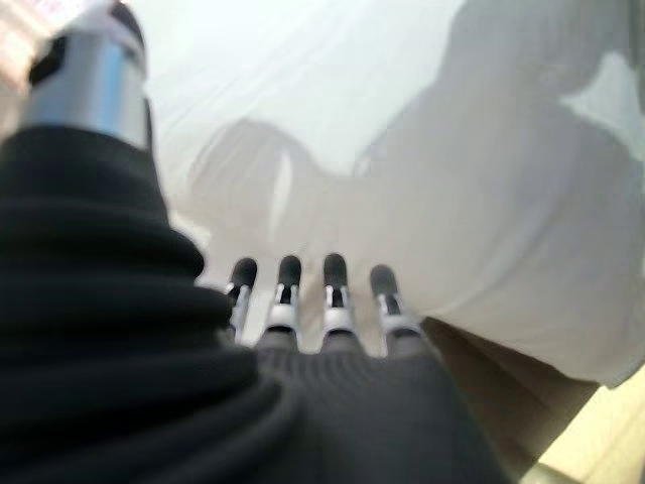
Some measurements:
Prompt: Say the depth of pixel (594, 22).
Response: approximately 28.0cm

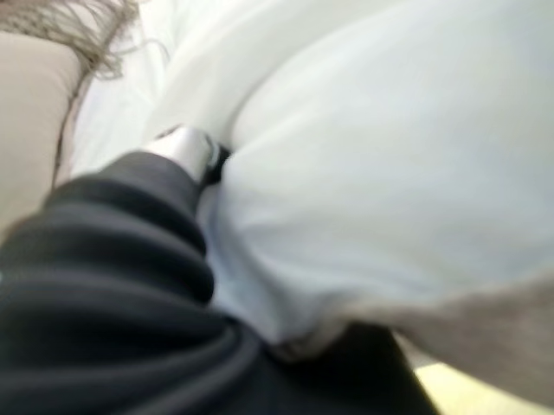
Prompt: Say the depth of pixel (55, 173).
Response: approximately 54.5cm

